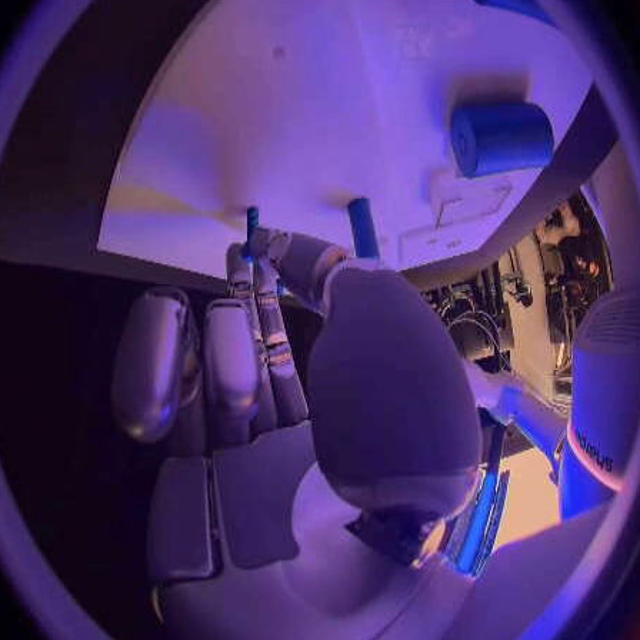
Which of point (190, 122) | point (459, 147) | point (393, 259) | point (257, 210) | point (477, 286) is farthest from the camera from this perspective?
point (477, 286)

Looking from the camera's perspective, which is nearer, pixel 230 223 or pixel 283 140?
pixel 283 140

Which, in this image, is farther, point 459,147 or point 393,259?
point 393,259

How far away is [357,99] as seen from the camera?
6.7 centimetres

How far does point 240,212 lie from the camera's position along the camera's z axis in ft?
0.421

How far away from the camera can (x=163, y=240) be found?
126mm

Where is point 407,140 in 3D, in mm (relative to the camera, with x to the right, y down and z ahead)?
(54, -86, 90)

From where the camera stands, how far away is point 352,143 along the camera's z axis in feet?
0.300

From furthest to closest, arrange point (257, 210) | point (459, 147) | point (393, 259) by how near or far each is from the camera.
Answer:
point (393, 259), point (257, 210), point (459, 147)

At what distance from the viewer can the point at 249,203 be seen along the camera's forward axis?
12.3 cm

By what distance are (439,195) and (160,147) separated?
187 millimetres

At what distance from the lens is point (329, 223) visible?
0.169 m

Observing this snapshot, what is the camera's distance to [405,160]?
0.105 metres

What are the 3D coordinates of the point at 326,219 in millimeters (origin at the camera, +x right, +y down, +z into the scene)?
(6, -72, 162)

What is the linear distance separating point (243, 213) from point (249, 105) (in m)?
0.076

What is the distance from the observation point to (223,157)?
0.270 feet

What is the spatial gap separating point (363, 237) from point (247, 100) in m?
0.095

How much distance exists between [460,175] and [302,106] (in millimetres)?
114

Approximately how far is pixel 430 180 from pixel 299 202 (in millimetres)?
107

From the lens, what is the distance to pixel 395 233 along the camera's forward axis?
0.203 m

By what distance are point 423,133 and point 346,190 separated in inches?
2.51

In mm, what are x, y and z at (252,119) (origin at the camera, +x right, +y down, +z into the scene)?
(-31, -76, 67)

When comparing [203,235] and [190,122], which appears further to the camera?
[203,235]
